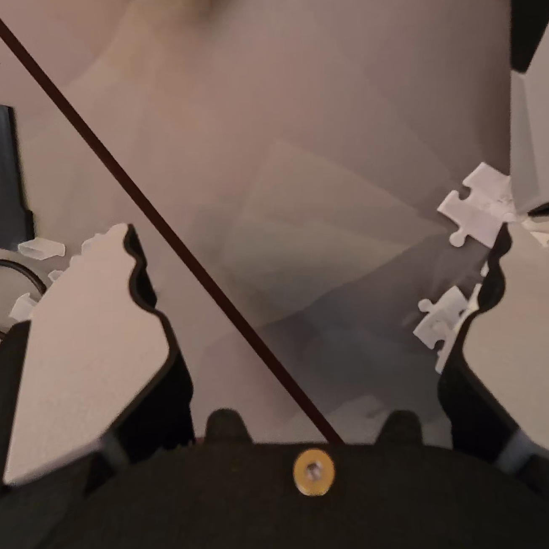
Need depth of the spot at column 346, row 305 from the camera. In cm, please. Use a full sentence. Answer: The estimated depth of the spot at column 346, row 305 from the camera is 15.2 cm.
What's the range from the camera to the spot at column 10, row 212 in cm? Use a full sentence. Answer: The spot at column 10, row 212 sits 18.9 cm from the camera.
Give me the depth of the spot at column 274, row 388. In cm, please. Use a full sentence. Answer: Seen from the camera, the spot at column 274, row 388 lies at a depth of 19.6 cm.
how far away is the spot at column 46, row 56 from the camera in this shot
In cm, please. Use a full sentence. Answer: Looking through the camera, the spot at column 46, row 56 is about 14.3 cm away.
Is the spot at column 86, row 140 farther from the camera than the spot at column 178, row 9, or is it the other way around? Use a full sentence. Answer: Looking at the spot at column 86, row 140 and the spot at column 178, row 9, the one further back is the spot at column 86, row 140.
